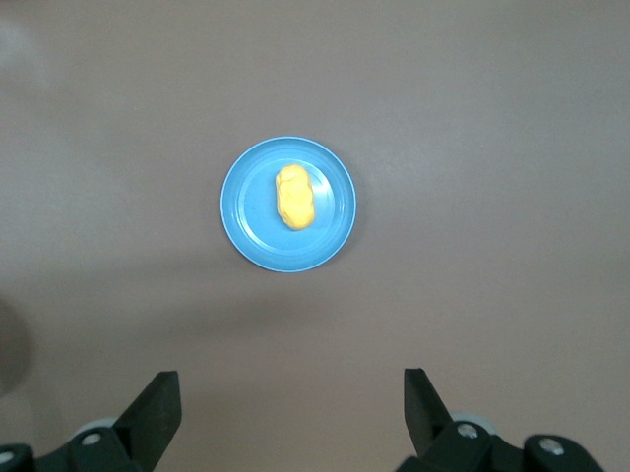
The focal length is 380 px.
Best lateral move for the gripper to clear the plate located at x=247, y=210: right.
To get to the spot where the plate located at x=247, y=210 is, the potato located at x=296, y=197 should go, by the camera's axes, 76 millimeters to the left, 15 millimeters down and 51 millimeters forward.
